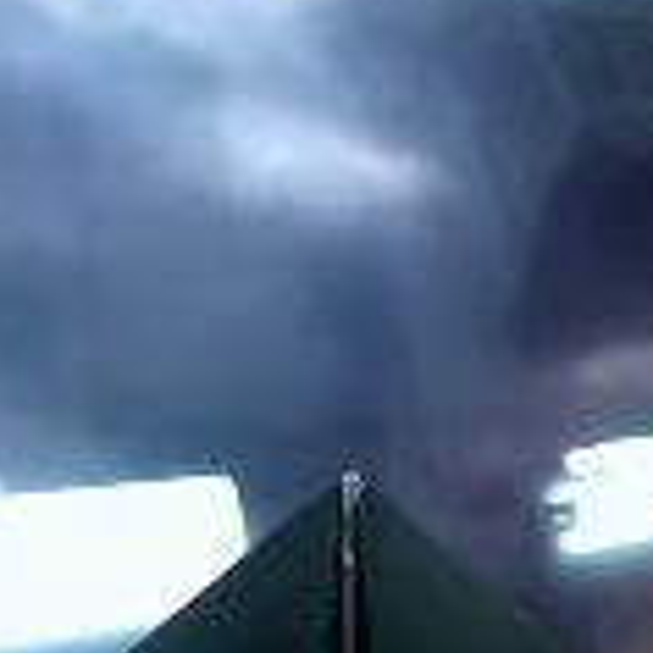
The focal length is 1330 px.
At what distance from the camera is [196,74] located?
68.1cm

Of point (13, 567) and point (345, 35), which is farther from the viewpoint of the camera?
point (345, 35)

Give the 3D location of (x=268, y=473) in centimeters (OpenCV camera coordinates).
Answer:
(-2.7, 6.8, 61.7)

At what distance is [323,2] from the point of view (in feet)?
2.46

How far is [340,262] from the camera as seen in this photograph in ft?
2.25

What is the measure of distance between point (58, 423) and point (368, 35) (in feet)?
1.03

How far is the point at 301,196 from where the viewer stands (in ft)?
2.25

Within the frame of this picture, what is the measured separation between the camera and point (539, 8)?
2.792ft

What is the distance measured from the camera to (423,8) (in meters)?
0.79

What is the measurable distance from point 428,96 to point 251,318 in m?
0.20

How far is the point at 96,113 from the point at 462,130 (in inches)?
9.10

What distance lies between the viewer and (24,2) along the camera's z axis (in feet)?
2.10

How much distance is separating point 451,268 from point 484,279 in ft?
0.07

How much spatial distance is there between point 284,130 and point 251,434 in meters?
0.17

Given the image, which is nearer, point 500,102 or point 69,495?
point 69,495

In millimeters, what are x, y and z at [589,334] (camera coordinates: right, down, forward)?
(151, 5, 763)

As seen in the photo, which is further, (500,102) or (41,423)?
(500,102)

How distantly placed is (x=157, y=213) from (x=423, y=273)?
15.6 cm

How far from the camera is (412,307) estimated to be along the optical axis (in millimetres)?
700

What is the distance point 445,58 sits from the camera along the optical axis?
30.96 inches

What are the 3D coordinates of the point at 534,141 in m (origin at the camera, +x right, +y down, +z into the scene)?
(0.125, -0.112, 0.800)
